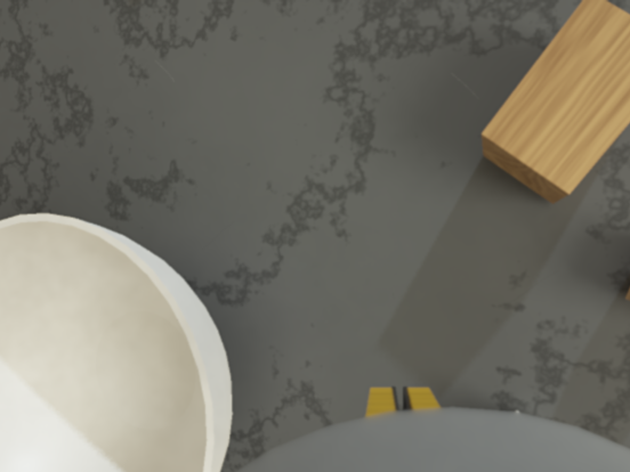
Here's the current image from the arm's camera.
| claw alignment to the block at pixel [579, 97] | right 58 millimeters, up 82 millimeters |
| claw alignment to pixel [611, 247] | right 88 millimeters, up 28 millimeters |
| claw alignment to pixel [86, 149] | left 161 millimeters, up 63 millimeters |
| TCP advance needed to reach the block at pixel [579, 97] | 46 millimeters |
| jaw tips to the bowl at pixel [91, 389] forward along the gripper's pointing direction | 114 millimeters |
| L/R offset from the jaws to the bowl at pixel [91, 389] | left 158 millimeters |
